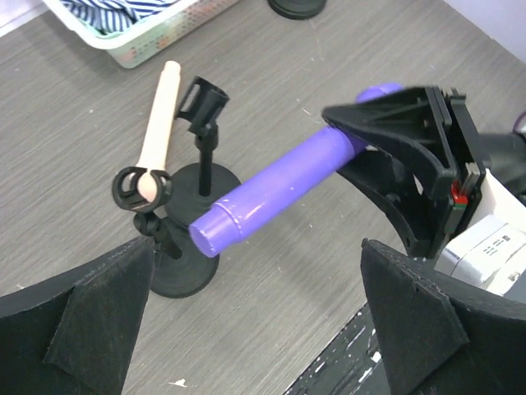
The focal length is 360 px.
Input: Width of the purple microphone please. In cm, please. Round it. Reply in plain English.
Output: Probably around 3cm.
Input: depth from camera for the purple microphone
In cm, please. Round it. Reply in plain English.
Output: Its depth is about 23cm.
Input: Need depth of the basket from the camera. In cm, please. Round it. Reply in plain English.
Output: I'd say 52cm.
